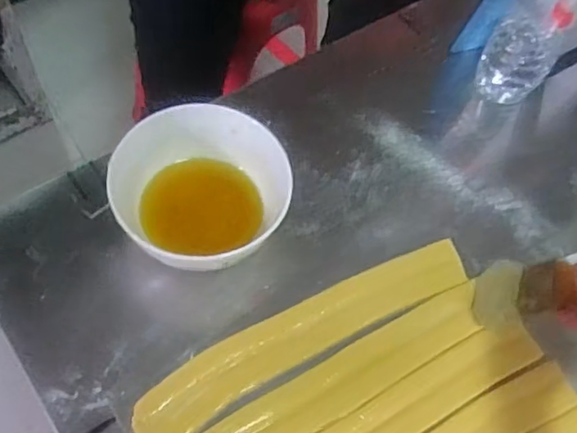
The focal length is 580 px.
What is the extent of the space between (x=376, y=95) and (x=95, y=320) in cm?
38.0

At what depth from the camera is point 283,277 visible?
531mm

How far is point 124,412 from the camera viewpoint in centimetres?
44.7

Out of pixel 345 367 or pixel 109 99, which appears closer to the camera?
pixel 345 367

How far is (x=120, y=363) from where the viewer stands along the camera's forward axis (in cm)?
46.8

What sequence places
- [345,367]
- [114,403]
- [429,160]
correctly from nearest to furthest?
[114,403] < [345,367] < [429,160]

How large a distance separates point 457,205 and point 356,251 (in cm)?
11.6

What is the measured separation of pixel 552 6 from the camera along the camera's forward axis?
1.823 feet

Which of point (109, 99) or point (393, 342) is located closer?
point (393, 342)

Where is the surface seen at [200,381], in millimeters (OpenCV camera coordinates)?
(-72, 135, 464)

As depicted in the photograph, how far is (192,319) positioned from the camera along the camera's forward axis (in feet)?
1.626

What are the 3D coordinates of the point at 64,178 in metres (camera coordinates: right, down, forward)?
(-0.216, -0.036, 0.556)

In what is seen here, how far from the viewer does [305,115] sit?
63.0 centimetres

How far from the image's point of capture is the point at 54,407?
0.444 m

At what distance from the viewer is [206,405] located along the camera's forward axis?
0.455 m

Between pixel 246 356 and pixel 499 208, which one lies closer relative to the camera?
pixel 246 356

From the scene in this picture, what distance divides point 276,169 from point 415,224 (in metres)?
0.157

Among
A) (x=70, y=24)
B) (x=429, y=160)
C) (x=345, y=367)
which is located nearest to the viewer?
(x=345, y=367)

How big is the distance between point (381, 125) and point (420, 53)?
11.6cm

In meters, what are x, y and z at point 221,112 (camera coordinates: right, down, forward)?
(-0.060, -0.091, 0.527)

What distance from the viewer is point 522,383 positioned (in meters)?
0.494

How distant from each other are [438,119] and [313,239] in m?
0.209

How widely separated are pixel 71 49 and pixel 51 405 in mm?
1330
